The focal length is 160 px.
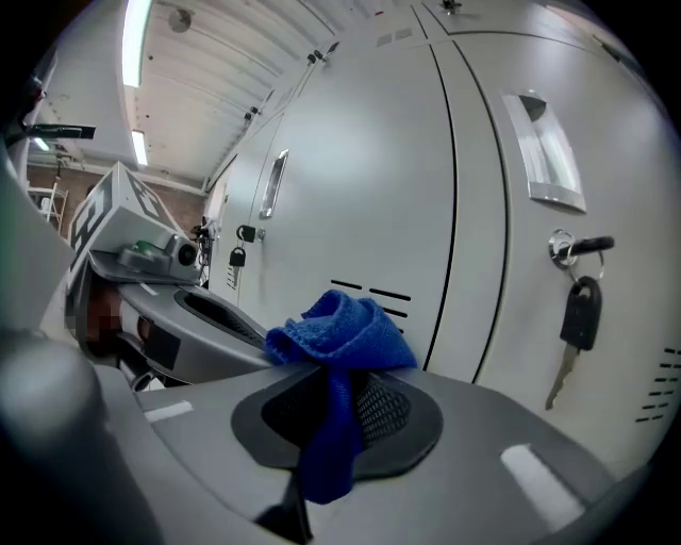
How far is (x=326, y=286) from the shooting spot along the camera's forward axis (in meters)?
0.14

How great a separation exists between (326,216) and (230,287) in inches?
10.56

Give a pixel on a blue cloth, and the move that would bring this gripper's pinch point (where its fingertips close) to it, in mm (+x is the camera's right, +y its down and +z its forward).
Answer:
(342, 330), offset (8, -26, -31)

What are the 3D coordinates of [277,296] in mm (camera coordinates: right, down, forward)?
(-74, 26, 179)

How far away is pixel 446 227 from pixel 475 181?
1.40 inches

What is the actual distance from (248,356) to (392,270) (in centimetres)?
9.6

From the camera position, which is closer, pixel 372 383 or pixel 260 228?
pixel 372 383

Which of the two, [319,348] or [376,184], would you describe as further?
[376,184]

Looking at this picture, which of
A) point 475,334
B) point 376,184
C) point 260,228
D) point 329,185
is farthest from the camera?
point 260,228

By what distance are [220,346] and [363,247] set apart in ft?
0.35

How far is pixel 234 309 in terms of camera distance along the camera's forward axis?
0.12 meters

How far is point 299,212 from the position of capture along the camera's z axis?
0.17 metres

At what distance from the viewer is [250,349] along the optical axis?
0.243 feet

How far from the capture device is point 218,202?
2991 millimetres

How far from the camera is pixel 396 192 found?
0.10 m

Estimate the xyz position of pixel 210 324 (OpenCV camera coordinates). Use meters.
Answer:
(-0.071, 0.027, 0.071)

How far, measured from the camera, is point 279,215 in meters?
0.19

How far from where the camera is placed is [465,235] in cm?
7.7
